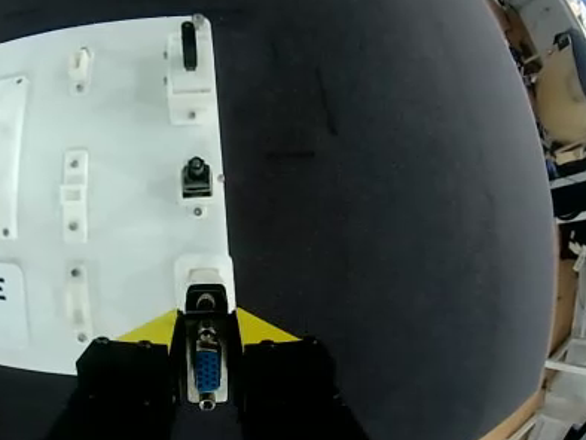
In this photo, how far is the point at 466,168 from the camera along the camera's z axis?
0.27m

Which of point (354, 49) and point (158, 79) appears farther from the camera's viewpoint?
point (354, 49)

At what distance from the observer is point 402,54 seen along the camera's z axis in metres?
0.26

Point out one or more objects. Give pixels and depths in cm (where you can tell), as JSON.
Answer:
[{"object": "white socket", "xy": [203, 278]}, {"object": "white board", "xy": [118, 121], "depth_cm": 17.0}, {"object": "multi-pin plug", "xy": [203, 369], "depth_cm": 8.9}]

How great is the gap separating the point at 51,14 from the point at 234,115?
0.616 ft

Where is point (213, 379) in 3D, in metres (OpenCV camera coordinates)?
(-0.023, 0.052, 0.090)

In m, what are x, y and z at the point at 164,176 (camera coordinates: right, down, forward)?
(-0.077, -0.027, 0.178)

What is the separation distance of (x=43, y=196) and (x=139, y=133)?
7.6 cm

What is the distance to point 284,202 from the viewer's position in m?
0.21

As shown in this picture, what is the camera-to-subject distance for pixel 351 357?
0.22 metres

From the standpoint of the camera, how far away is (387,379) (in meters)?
0.23

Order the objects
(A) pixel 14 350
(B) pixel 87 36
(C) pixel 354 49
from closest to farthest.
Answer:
1. (A) pixel 14 350
2. (B) pixel 87 36
3. (C) pixel 354 49

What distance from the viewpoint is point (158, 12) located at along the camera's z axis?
0.628ft

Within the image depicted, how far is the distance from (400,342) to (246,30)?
27.7cm

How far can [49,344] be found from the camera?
0.475ft

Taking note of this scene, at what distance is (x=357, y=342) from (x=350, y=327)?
0.58 inches

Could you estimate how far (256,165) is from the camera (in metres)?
0.21

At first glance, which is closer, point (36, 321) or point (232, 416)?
point (36, 321)
